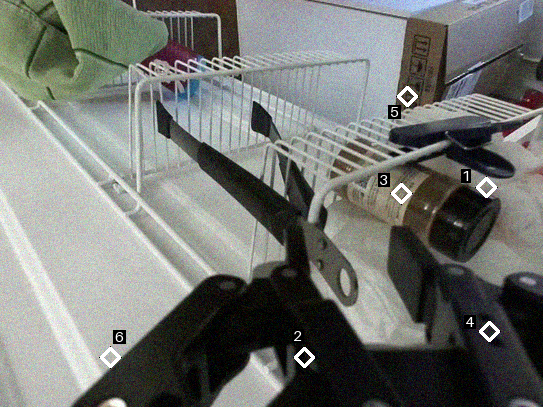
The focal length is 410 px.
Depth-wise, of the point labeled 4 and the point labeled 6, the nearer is the point labeled 4.
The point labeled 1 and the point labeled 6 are 267mm apart.
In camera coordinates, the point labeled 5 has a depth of 1130mm.
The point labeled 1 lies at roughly 286mm from the camera.
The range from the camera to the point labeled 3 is 256mm.
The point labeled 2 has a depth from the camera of 90mm.
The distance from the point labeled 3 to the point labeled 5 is 964mm.
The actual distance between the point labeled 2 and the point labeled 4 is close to 41mm.
